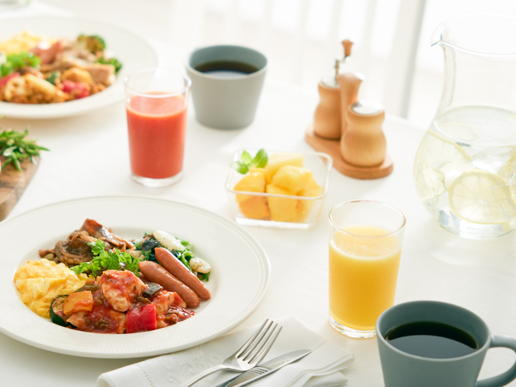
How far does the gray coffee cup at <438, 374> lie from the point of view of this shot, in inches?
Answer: 34.7 in
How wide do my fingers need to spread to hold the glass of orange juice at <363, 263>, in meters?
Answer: 0.059 m
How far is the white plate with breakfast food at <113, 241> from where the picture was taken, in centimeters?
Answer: 107.6 cm
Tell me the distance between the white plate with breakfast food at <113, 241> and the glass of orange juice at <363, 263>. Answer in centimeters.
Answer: 23.6 cm
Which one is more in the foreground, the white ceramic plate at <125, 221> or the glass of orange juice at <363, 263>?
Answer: the glass of orange juice
